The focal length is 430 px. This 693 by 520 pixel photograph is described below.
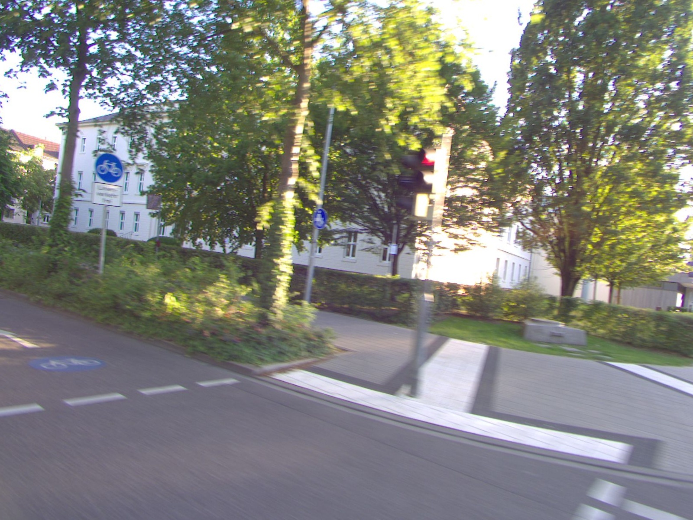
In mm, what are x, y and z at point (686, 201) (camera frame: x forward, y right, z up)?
(15417, 12680, 2112)

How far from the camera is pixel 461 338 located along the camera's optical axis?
1067 centimetres

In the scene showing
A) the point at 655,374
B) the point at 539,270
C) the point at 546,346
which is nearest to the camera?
the point at 655,374

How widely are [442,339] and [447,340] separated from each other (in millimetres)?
129

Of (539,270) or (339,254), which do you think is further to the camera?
(539,270)

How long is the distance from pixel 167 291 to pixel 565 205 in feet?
46.7

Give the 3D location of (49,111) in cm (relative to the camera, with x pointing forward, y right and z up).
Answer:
(979, -650, 313)

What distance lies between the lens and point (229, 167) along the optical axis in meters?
16.2

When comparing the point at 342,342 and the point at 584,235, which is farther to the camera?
the point at 584,235

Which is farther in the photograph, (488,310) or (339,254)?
(339,254)

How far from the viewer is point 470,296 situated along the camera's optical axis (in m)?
15.0

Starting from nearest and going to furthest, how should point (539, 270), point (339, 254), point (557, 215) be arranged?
point (557, 215) < point (339, 254) < point (539, 270)

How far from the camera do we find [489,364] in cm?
804

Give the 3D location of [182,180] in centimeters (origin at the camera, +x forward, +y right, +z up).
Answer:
(1740, -651, 302)

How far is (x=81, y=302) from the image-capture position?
854 cm

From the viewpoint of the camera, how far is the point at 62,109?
9995mm

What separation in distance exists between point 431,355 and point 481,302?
7147 millimetres

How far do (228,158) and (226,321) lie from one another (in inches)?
505

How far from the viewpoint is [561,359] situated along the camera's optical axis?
31.6ft

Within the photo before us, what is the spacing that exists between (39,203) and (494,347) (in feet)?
254

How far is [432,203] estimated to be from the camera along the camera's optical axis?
5.49 metres

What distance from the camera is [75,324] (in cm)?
781

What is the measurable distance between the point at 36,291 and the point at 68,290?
3.09 ft
